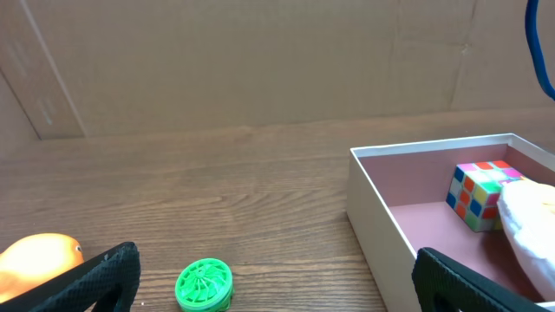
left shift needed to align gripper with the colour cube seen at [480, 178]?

No.

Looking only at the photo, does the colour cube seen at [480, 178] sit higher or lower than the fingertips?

The colour cube seen at [480, 178] is higher in the photo.

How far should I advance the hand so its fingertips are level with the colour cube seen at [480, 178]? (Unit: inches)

7.5 inches along the approach axis.

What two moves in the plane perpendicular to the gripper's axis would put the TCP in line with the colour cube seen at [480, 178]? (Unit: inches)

Move the gripper 8.6 inches to the right and 3.2 inches down.

